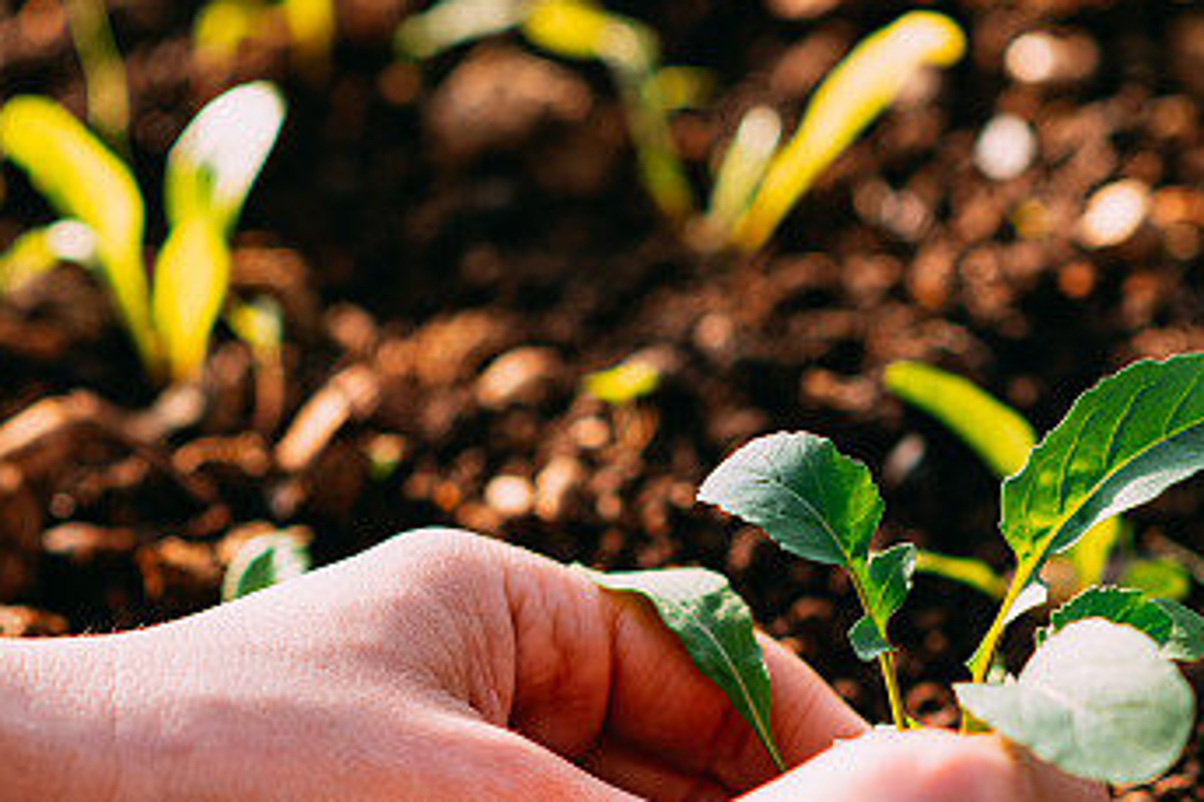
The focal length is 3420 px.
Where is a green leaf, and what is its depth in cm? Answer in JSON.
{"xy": [208, 218], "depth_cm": 48.8}
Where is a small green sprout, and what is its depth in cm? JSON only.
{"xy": [1048, 516], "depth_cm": 39.6}
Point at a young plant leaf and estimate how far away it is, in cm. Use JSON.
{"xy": [1128, 450], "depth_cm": 39.1}
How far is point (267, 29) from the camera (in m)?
0.576
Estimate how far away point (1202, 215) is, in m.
0.531
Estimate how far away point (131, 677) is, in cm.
38.0
